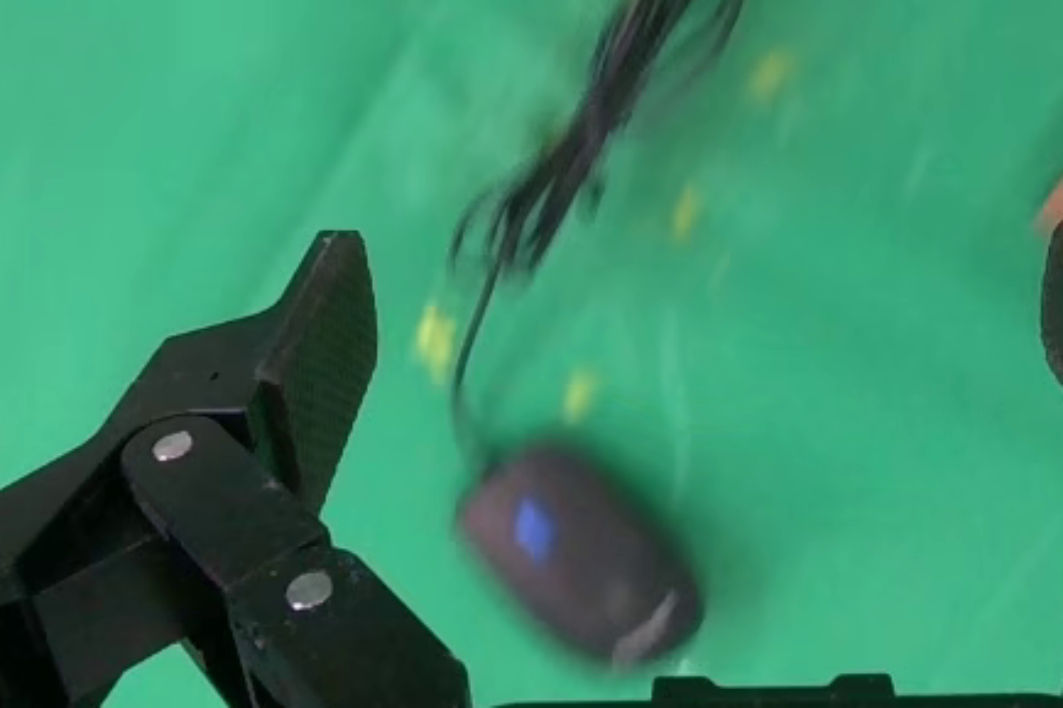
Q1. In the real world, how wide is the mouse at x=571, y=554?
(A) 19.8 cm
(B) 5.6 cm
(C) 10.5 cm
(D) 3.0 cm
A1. B

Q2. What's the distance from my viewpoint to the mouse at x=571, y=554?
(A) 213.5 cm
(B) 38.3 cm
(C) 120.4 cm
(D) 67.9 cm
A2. B

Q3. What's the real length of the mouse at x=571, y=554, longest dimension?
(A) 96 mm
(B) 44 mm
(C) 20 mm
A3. A

